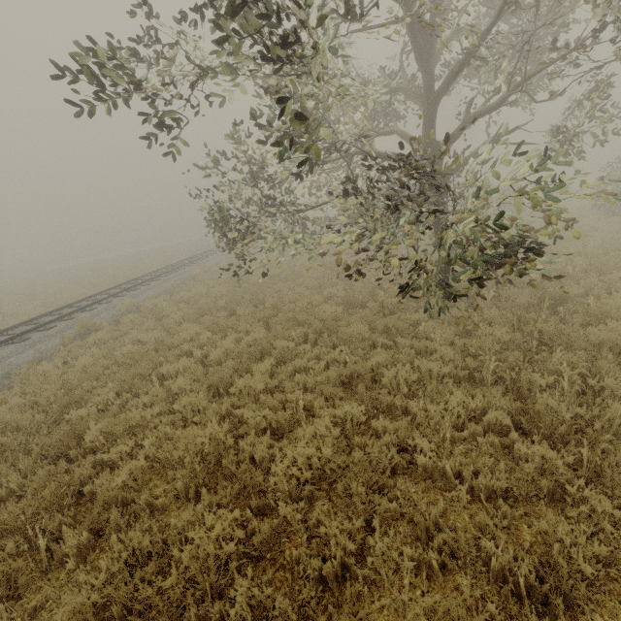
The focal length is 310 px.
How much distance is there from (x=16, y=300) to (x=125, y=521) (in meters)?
25.7

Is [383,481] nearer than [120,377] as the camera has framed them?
Yes

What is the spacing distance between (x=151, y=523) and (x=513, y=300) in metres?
9.54

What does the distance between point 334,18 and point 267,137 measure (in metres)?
1.99

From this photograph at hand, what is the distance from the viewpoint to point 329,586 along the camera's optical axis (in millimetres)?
3172

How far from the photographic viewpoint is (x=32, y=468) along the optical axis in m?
5.12

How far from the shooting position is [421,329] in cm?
775

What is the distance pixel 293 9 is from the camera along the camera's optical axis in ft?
10.2

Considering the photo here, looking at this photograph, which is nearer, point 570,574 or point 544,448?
point 570,574

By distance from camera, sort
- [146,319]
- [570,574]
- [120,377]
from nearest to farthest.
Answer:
[570,574] → [120,377] → [146,319]

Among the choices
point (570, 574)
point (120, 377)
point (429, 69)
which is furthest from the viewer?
point (429, 69)

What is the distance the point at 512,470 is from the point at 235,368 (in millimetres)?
5686

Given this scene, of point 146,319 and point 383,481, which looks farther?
point 146,319

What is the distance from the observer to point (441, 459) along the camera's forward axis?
158 inches

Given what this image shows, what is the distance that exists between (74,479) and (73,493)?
0.68 feet

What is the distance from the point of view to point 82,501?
15.1 ft

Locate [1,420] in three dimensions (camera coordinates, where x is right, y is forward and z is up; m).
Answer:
(-6.59, 6.62, -2.35)

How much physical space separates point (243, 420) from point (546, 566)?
4.57 meters

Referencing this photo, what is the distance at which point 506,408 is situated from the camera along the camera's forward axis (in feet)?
15.0

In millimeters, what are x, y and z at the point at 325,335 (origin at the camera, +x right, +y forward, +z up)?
(390, 8047, -641)

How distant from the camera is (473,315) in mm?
7625

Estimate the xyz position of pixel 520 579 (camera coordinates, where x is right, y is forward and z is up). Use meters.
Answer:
(1.80, 2.65, -2.30)

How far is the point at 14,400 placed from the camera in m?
7.08
